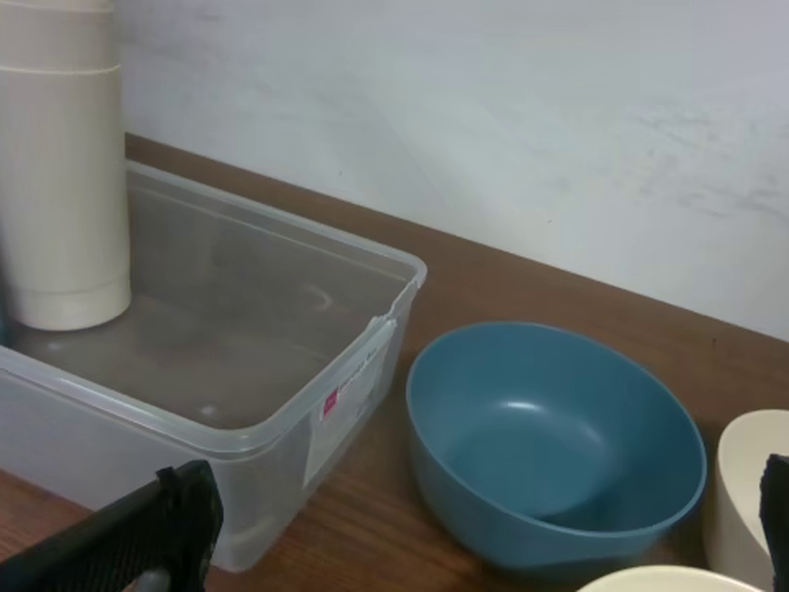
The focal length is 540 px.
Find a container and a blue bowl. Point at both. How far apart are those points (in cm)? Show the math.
Container: pixel (235, 375), depth ≈ 35.7 cm
Blue bowl: pixel (559, 469), depth ≈ 34.4 cm
Difference in the image plane ≈ 22.3 cm
Depth difference = 35.7 - 34.4 = 1.3 cm
Straight-line distance = √(difference in the image plane² + depth difference²) = √(22.3² + 1.3²) = 22.3 cm
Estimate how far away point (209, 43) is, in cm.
63.7
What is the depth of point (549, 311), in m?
0.540
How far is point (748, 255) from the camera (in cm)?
57.9
